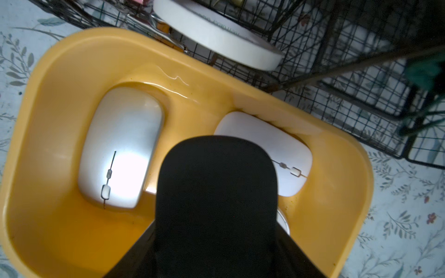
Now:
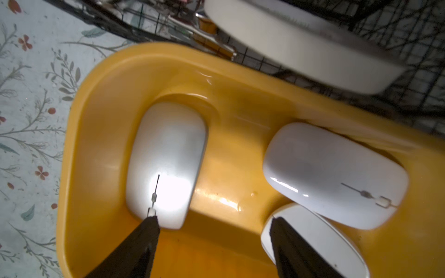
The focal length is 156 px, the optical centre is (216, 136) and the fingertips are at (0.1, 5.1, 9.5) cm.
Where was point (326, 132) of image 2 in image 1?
[257, 119]
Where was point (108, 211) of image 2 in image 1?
[57, 192]
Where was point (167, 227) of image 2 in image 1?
[121, 206]
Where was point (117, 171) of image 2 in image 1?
[70, 155]
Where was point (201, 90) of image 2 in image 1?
[159, 80]
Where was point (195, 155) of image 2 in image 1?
[151, 136]
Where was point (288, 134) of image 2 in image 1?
[229, 121]
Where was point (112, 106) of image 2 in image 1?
[69, 84]
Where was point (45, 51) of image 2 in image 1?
out of view
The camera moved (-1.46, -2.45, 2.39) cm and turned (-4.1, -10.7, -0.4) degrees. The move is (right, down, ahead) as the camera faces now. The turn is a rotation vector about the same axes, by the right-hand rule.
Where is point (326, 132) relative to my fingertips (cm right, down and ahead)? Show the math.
Match in image 1: (257, 119)
Lens distortion: small
Without the rotation = (257, 119) rotated by (4.1, 10.7, 0.4) degrees = (291, 106)
Parallax in x = 291 - 326 = -35 px
Pixels from centre = 291 - 216 = 75 px
Depth = (focal length * move right - pixels from centre * move ahead) / parallax = (156 * (-1.46) - 75 * 2.39) / (-35) = (-227.76 - 179.25) / (-35) = -407.01 / (-35) = 11.6 cm
Right of the camera = (x - centre x) * depth / focal length = (326 - 216) * 11.6 / 156 = 8.2 cm
Down from the camera = (y - centre y) * depth / focal length = (132 - 136) * 11.6 / 156 = -0.3 cm
Offset = (right, down, depth) - fingertips = (8.2, -0.3, 11.6) - (0.1, 5.1, 9.5) = (8.1, -5.4, 2.1) cm
Between the fingers? no
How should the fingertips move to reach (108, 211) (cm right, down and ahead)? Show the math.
Match in image 1: (57, 192)
Lens distortion: small
Without the rotation = (57, 192) rotated by (4.1, 10.7, 0.4) degrees = (109, 172)
Parallax in y = 172 - 211 = -39 px
Pixels from centre = 172 - 136 = 36 px
Depth = (focal length * move down - pixels from centre * move ahead) / parallax = (156 * (-2.45) - 36 * 2.39) / (-39) = (-382.2 - 86.04) / (-39) = -468.24 / (-39) = 12.0 cm
Right of the camera: about -8.3 cm
Down from the camera: about 5.4 cm
Offset = (right, down, depth) - fingertips = (-8.3, 5.4, 12.0) - (0.1, 5.1, 9.5) = (-8.4, 0.3, 2.5) cm
Between the fingers? no
